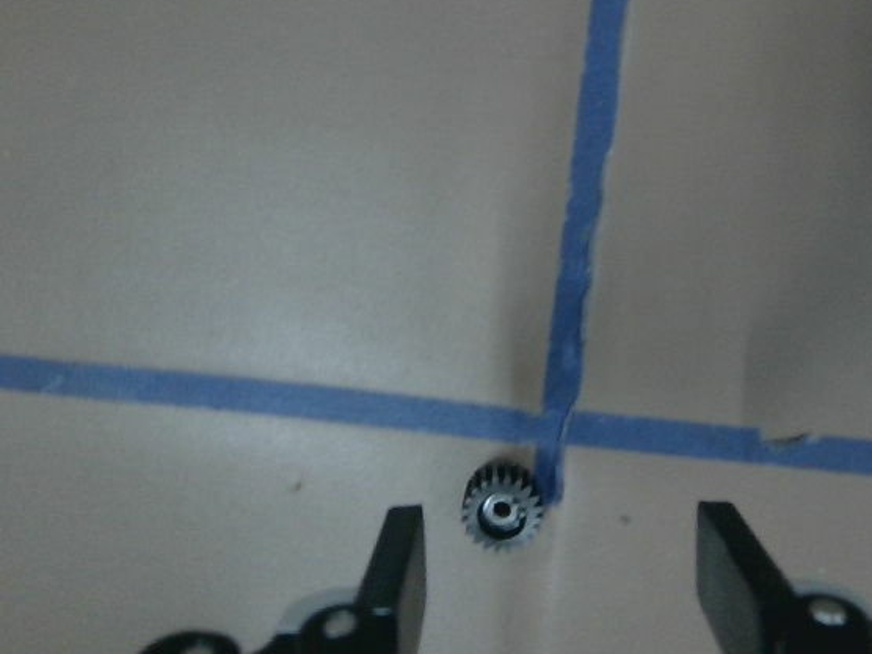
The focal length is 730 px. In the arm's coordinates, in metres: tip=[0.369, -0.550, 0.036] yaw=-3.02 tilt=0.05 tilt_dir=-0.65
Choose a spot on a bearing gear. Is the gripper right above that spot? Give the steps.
Bearing gear: at (504, 504)
Going straight down, the gripper lands at: (553, 475)
Gap right in the image ~ -0.014 m
Gap up in the image ~ -0.006 m
Image right, in the arm's axes = (cos(yaw), sin(yaw)) = (cos(-3.02), sin(-3.02)) = (-0.993, -0.121)
Image up, in the arm's axes = (-sin(yaw), cos(yaw)) = (0.121, -0.993)
Move = gap right * image right + gap up * image up = -0.014 * (-0.993, -0.121) + (-0.006) * (0.121, -0.993) = (0.013, 0.008) m
New position = tip + move = (0.369, -0.550) + (0.013, 0.008) = (0.382, -0.542) m
Length of the move = sqrt(0.013**2 + 0.008**2) = 0.015 m
Lined up (within 0.02 m)? 0.015 < 0.02, so yes
